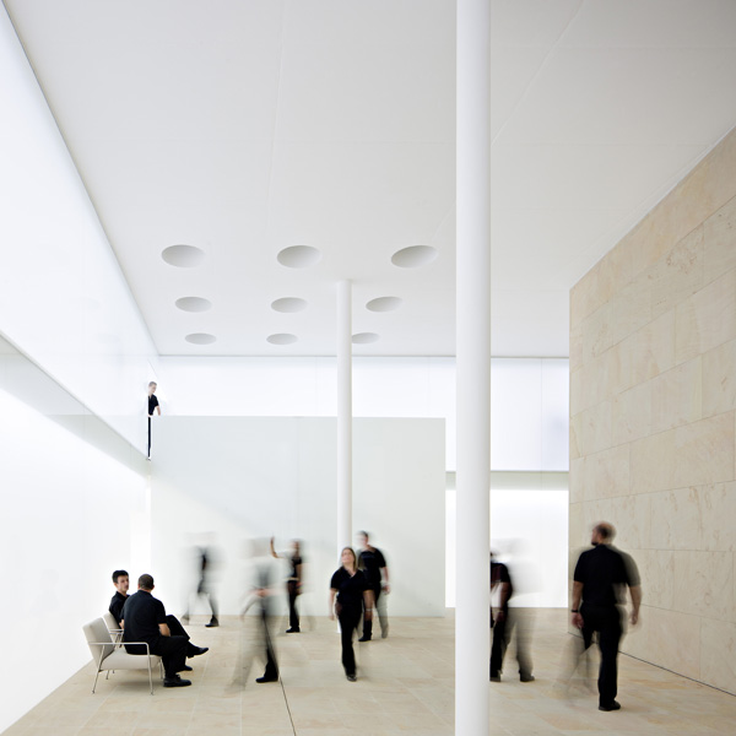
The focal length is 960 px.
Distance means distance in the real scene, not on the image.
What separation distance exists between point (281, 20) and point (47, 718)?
229 inches

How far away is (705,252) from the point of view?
31.7ft

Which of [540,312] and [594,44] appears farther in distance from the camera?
[540,312]

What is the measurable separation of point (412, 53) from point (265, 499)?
11.9 m

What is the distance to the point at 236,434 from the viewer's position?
18469mm

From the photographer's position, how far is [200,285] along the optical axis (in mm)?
14297

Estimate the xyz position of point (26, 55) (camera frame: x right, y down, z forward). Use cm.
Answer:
(-269, -245, 753)

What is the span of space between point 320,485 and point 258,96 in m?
11.0

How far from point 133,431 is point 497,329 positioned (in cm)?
673

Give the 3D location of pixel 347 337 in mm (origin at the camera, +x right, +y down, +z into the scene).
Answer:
(-297, -440, 14031)

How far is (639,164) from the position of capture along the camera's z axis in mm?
9820

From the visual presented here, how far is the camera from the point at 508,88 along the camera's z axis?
8188mm

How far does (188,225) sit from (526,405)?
35.3 ft

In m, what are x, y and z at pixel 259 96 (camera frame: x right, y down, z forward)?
(-0.95, -2.38, 8.40)

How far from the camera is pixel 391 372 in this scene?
20422 millimetres

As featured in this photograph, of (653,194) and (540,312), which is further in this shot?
(540,312)

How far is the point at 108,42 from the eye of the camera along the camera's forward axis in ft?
24.4

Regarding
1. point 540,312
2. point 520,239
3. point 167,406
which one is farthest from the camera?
point 167,406

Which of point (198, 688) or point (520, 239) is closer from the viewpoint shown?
point (198, 688)

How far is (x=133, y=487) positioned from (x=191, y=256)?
14.7 ft

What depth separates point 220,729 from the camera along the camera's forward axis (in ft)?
24.1

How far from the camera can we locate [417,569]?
17.9m

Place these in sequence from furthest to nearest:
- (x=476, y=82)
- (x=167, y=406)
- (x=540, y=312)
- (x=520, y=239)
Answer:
1. (x=167, y=406)
2. (x=540, y=312)
3. (x=520, y=239)
4. (x=476, y=82)
